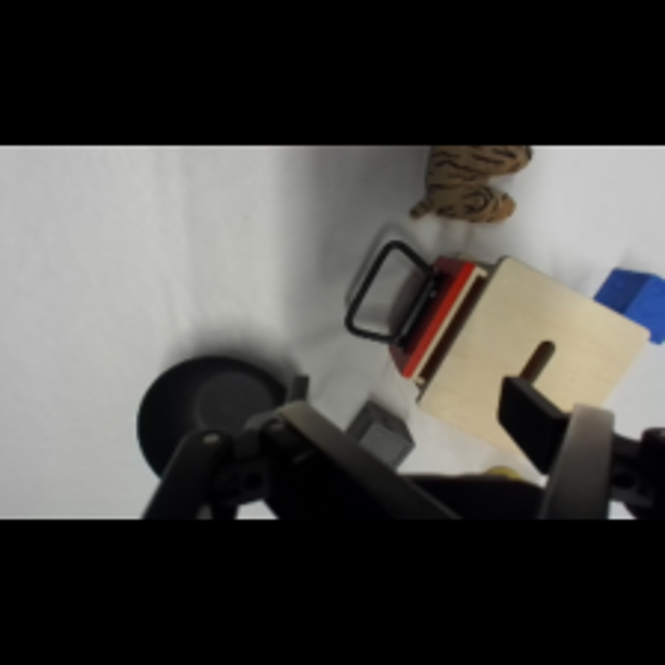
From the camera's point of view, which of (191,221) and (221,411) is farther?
(221,411)

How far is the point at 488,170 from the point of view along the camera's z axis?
1.105 feet

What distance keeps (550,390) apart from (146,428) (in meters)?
0.412

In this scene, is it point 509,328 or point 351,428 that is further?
point 351,428

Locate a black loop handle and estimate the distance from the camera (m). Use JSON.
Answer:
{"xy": [390, 292], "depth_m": 0.414}

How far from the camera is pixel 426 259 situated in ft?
1.331

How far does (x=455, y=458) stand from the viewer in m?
0.478

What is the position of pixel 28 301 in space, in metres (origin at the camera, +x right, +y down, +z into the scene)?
(-0.341, -0.040, 0.401)

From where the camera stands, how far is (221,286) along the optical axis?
40.5 cm

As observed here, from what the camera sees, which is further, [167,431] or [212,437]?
[167,431]

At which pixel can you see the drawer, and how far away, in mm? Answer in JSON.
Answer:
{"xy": [440, 316], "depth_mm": 325}

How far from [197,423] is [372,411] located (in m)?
0.214

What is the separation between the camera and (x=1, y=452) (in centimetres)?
45.1

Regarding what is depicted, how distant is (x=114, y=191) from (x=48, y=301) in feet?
0.481

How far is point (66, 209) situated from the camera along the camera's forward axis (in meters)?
0.377

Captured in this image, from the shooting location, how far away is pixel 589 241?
1.338ft

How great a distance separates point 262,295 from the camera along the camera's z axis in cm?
40.9

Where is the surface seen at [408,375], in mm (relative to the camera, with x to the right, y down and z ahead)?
(70, 36, 339)

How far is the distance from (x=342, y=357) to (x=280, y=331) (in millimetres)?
81
